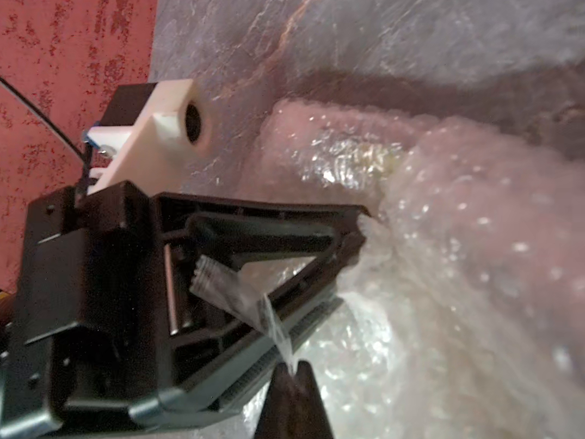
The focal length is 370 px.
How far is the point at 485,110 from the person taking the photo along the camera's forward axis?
4.81 inches

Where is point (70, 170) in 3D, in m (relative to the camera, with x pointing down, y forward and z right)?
(-0.062, 0.481, -0.298)

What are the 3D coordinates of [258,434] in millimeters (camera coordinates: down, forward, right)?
(38, 75, -7)

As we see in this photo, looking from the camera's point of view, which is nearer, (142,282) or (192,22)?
(142,282)

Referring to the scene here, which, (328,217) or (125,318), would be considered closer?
(125,318)

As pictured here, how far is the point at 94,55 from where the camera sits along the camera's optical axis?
468 millimetres

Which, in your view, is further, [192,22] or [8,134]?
[8,134]

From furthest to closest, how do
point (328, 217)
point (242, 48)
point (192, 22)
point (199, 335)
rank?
1. point (192, 22)
2. point (242, 48)
3. point (328, 217)
4. point (199, 335)

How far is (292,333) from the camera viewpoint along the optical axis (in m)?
0.13

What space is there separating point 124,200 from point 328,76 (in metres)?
0.12

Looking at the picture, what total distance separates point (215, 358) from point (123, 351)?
28mm

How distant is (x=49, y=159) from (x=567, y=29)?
0.54 metres

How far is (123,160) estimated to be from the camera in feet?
0.51

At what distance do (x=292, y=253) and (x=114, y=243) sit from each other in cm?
6.5

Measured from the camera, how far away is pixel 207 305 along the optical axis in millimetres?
125

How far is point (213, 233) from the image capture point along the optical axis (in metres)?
0.14

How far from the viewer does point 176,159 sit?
184 mm

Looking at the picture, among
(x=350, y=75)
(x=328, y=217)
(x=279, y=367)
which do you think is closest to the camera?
(x=279, y=367)

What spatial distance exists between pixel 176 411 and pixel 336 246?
2.74 inches

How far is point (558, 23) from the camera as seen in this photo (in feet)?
0.34

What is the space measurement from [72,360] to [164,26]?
40.8 cm

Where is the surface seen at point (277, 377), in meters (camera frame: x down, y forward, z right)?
(0.034, 0.090, -0.004)

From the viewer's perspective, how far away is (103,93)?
484mm
